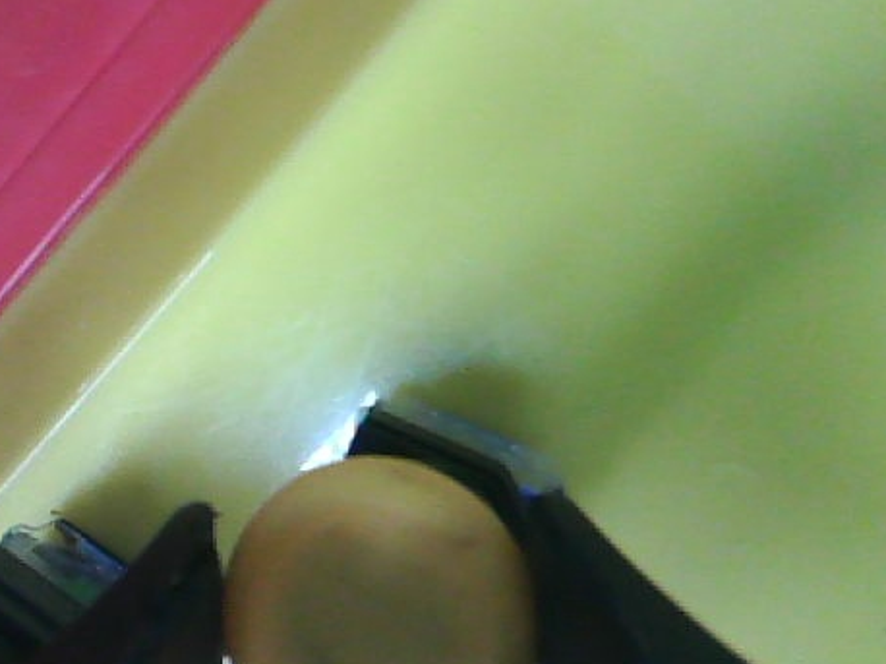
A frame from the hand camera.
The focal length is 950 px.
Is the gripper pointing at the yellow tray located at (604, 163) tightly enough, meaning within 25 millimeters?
no
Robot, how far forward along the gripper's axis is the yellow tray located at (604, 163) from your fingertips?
85 millimeters
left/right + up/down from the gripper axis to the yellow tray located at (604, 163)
right: 42 millimeters and up: 33 millimeters
